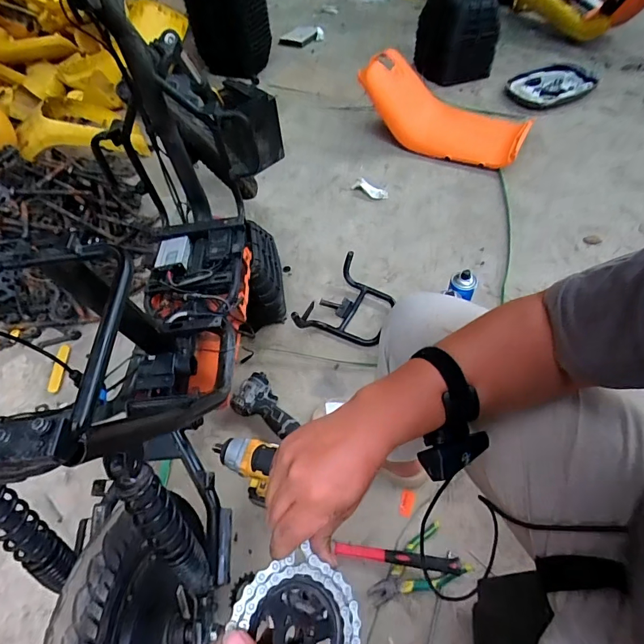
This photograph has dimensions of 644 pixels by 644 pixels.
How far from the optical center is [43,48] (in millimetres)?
1608

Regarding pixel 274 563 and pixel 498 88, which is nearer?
pixel 274 563

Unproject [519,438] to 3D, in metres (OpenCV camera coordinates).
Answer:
(0.212, 0.125, 0.445)

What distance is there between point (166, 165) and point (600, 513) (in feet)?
3.138

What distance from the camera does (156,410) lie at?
74.2 cm

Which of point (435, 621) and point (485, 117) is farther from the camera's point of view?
point (485, 117)

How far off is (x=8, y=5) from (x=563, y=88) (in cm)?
222.2

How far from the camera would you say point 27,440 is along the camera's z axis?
0.353 m

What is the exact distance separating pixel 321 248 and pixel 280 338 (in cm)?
34.1

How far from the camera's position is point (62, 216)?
1.276 meters

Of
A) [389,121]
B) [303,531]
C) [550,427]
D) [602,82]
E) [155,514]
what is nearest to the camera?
[303,531]

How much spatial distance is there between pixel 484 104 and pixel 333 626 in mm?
1824

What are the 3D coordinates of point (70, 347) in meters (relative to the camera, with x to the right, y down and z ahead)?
(-0.706, 0.071, 1.162)

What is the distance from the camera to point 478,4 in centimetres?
150.9

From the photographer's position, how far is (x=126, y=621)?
53.4 centimetres

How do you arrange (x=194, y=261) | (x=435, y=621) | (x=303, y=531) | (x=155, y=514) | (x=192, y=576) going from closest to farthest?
(x=303, y=531) < (x=155, y=514) < (x=192, y=576) < (x=435, y=621) < (x=194, y=261)

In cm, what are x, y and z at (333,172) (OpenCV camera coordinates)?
(4.0, -52.1, 144.0)

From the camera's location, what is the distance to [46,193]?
1.285 metres

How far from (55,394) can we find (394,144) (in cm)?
129.1

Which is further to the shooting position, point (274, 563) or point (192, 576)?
point (192, 576)

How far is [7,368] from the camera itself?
113.9cm

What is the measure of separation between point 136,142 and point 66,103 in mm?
298

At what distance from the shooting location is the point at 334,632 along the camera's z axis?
0.332 m
